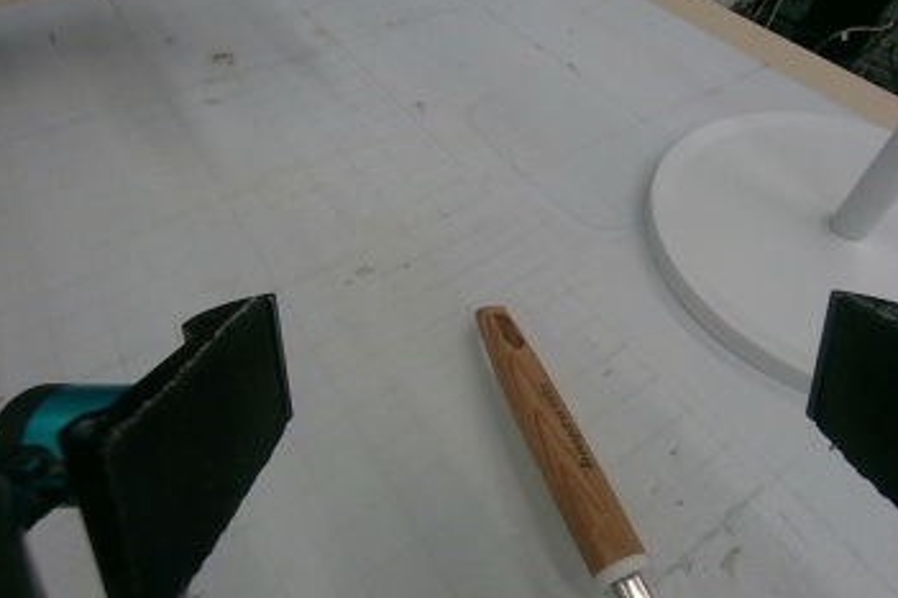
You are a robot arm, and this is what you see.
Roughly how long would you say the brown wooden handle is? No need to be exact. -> I make the brown wooden handle about 111 mm.
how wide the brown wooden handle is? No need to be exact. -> Somewhere near 19 mm.
